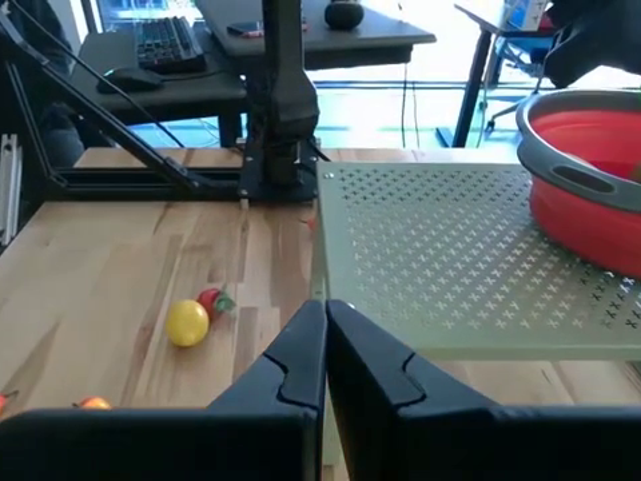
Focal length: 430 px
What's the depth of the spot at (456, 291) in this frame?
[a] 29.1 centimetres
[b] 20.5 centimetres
a

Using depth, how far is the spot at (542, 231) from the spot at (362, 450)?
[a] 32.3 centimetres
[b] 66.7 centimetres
a

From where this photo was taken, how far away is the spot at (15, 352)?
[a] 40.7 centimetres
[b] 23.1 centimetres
a

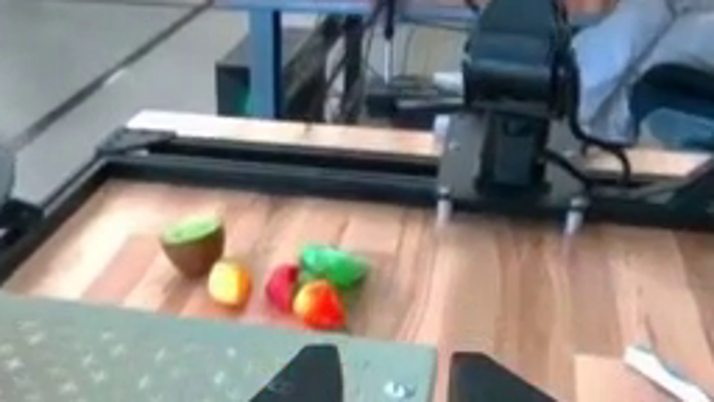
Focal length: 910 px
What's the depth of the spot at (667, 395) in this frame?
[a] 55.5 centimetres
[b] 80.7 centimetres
a

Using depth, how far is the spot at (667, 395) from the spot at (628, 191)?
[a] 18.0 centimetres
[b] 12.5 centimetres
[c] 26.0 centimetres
c

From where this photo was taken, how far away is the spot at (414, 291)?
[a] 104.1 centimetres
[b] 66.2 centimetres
b

